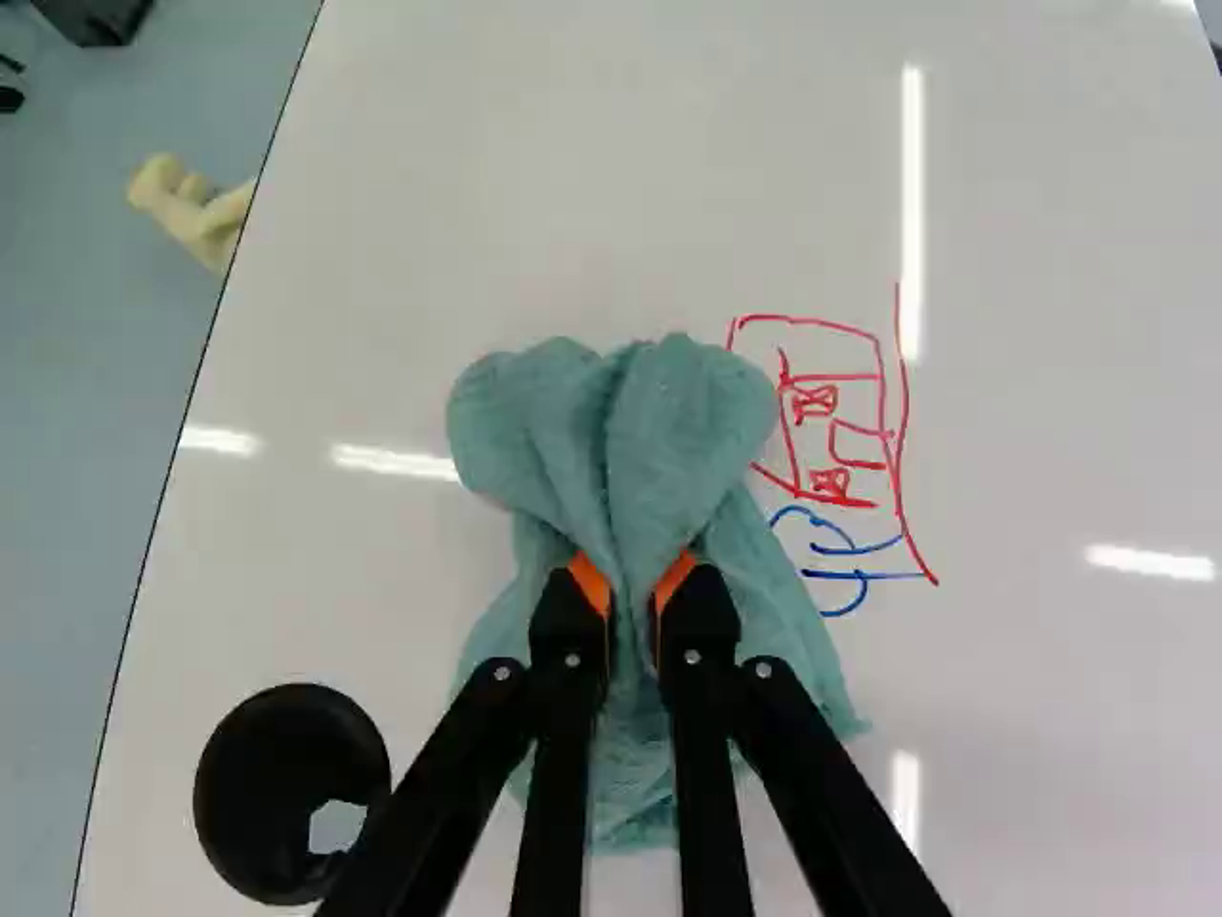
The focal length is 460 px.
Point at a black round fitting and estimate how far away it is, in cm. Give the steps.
Pixel: (258, 791)
Edge pixels: (225, 881), (343, 696)
Size in the image = √((343 − 225)² + (881 − 696)²) = 219 px
Actual size ≈ 9.0 cm
Distance = focal length × actual size ÷ size in the image = 460 × 9.0 ÷ 219 = 18.9 cm
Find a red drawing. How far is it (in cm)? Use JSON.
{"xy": [816, 402], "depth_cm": 23.1}
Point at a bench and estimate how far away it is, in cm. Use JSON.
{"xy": [1070, 767], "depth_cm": 19.1}
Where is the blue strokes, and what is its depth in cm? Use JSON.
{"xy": [860, 575], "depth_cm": 21.3}
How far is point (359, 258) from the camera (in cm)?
24.7
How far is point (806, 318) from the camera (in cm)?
24.0
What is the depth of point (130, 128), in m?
1.21
